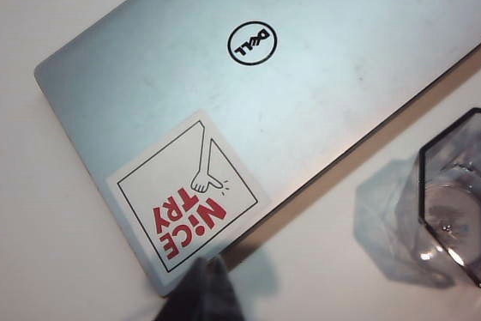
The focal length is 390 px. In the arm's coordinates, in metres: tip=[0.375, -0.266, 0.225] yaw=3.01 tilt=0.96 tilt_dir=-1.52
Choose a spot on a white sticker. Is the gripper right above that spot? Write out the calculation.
White sticker: pixel (190, 200)
Spot straight below the gripper: (296, 288)
Error right in the picture: about -0.071 m
Error up in the picture: about 0.054 m
Picture right, in the arm's axes = (cos(yaw), sin(yaw)) = (cos(3.01), sin(3.01)) = (-0.991, 0.131)
Picture up, in the arm's axes = (-sin(yaw), cos(yaw)) = (-0.131, -0.991)
Move = error right * picture right + error up * picture up = -0.071 * (-0.991, 0.131) + 0.054 * (-0.131, -0.991) = (0.063, -0.063) m
Goal = tip + move = (0.375, -0.266) + (0.063, -0.063) = (0.438, -0.329) m
Length of the move = sqrt(0.063^2 + (-0.063)^2) = 0.089 m
Lined up (within 0.02 m)? 0.089 >= 0.02, so no
